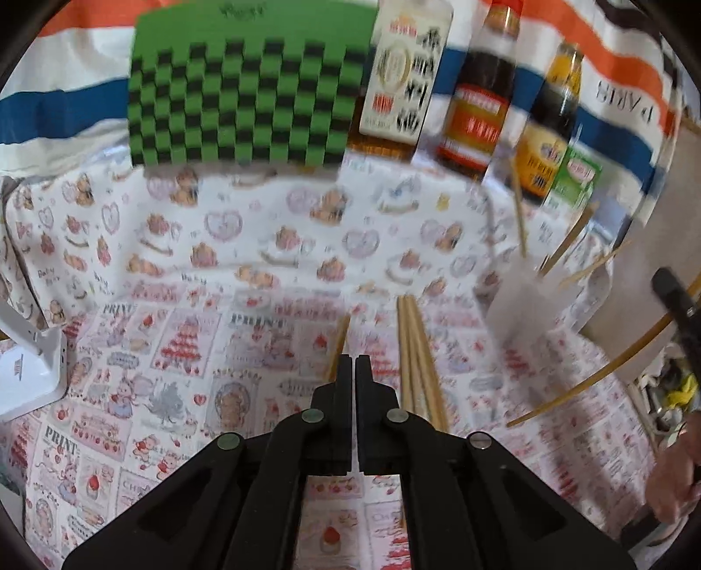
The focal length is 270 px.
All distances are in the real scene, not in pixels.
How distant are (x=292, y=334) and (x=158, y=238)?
16.3 centimetres

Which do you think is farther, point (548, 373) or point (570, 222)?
point (570, 222)

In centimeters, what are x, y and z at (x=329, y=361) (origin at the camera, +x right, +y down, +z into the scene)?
(-1.6, 5.9, 22.5)

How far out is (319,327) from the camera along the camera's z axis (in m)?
0.25

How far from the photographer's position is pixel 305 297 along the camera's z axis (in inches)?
11.03

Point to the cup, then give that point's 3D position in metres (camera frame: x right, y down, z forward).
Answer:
(526,303), at (0.188, 0.011, 0.241)

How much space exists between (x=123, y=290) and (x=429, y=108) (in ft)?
1.29

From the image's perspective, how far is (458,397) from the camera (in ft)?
0.71

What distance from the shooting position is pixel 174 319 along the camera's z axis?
21.9 cm

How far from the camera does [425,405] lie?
8.09 inches

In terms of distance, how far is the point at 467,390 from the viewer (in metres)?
0.23

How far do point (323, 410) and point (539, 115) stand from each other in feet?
1.18

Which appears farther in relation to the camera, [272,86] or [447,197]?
[447,197]

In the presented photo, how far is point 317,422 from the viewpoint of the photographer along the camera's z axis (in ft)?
0.24

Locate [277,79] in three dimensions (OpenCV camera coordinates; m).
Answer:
(-0.046, -0.138, 0.129)

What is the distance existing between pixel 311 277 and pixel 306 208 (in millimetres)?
80

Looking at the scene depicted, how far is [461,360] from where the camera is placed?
9.96 inches

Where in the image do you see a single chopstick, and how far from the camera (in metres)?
(340, 344), 0.242 metres

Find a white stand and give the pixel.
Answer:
(31, 368)

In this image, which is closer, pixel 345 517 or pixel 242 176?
pixel 345 517
